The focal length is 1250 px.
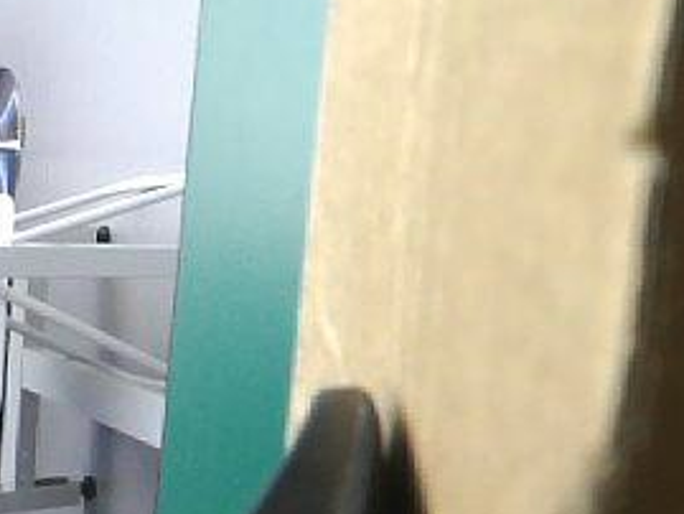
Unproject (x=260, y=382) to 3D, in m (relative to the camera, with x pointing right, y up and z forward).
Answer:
(-0.033, -0.052, 0.530)

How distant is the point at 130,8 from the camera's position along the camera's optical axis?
268.4 cm

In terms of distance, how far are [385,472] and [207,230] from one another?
472mm

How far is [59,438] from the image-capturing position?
270.3 centimetres

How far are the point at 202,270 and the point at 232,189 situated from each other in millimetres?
51

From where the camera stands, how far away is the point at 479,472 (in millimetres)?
90

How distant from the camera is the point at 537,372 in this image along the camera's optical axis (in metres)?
0.085

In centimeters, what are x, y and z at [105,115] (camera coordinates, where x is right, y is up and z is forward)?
(-52.4, 31.5, 280.9)

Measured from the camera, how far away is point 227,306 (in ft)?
1.822

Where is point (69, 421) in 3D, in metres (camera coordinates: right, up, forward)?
(-0.553, -0.331, 2.658)

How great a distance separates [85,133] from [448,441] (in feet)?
9.472

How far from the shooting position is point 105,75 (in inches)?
110.37

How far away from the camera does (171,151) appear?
2.540 m

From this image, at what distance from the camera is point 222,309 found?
0.561m

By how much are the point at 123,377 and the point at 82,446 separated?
1.306 feet

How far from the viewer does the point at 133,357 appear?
225.4cm
